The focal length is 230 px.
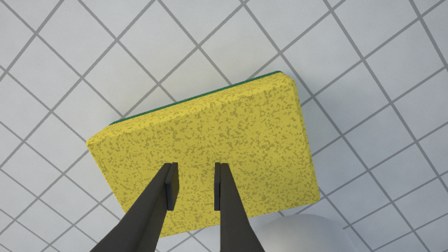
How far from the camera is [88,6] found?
0.369 ft

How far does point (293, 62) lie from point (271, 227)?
102 mm

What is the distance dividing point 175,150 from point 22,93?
0.318ft

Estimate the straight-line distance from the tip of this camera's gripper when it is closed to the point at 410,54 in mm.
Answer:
118

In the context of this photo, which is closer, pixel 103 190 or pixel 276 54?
pixel 276 54

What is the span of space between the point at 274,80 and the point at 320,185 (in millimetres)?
80

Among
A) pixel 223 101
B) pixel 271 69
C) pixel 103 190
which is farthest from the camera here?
pixel 103 190

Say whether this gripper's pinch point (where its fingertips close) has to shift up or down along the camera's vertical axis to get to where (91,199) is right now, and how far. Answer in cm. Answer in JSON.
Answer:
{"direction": "down", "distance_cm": 2.7}

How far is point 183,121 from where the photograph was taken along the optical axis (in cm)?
10.2

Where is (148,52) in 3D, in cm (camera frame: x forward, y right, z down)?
(11.9, -3.8, -3.7)

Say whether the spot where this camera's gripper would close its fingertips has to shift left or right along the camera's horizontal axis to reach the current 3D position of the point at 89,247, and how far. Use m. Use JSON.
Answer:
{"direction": "left", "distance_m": 0.085}

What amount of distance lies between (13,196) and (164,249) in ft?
0.349

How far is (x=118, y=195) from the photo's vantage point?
0.118m

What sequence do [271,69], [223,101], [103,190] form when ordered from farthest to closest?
[103,190] → [271,69] → [223,101]

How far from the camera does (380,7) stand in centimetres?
10.8

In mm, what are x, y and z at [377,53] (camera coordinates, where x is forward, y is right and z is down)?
(115, 76, -36)

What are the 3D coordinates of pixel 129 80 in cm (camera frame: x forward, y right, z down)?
(12.5, -5.0, -2.4)

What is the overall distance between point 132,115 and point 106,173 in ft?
0.115

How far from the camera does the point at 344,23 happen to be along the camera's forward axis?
0.364 feet

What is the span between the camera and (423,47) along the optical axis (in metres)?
0.113

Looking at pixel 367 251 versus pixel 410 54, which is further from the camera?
pixel 367 251

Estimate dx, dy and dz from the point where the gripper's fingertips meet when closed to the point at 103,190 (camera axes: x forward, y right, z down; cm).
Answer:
(5.1, -6.6, 2.1)

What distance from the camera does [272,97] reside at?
0.318ft

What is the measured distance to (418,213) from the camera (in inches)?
5.78

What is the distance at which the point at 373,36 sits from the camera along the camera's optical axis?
4.42 inches

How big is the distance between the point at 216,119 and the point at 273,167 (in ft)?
0.115

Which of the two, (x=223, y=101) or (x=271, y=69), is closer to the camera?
(x=223, y=101)
